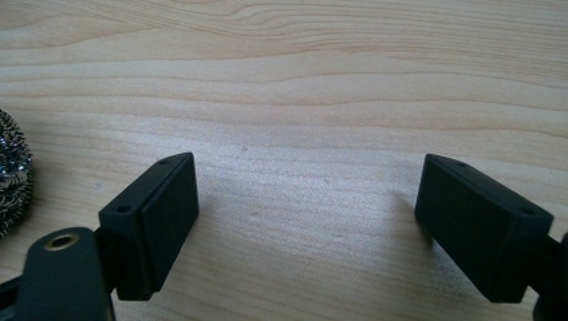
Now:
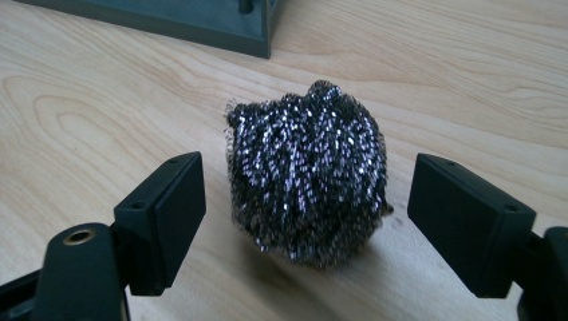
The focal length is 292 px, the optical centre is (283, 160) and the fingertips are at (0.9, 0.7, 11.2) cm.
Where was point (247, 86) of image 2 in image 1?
out of view
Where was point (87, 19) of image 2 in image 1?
out of view
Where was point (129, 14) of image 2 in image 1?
out of view
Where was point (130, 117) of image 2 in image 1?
out of view
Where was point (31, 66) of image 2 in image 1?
out of view
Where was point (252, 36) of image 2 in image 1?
out of view
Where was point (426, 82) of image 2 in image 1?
[146, 26]
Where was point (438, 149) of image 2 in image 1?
[153, 92]
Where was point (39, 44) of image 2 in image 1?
out of view
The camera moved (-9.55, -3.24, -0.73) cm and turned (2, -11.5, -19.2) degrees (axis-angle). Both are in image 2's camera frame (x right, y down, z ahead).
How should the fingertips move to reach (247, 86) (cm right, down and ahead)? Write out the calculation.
Same point in image 1: out of view, so can't triangulate
Depth by eye ≈ 16.6 cm
Right of the camera = (x - centre x) * depth / focal length = (247 - 283) * 16.6 / 292 = -2.0 cm
Down from the camera = (y - centre y) * depth / focal length = (86 - 160) * 16.6 / 292 = -4.2 cm
From the fingertips = (right, down, depth) - fingertips = (-2.0, -4.2, 16.6) - (0.9, 0.7, 11.2) = (-2.9, -4.9, 5.4) cm
Would the fingertips close on that exact spot? no
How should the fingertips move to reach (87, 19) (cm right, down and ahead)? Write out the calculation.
Same point in image 1: out of view, so can't triangulate
Depth by eye ≈ 19.8 cm
Right of the camera ≈ -13.4 cm
Down from the camera ≈ -9.7 cm
From the fingertips = (right, down, depth) - fingertips = (-13.4, -9.7, 19.8) - (0.9, 0.7, 11.2) = (-14.3, -10.4, 8.6) cm
Would the fingertips close on that exact spot? no
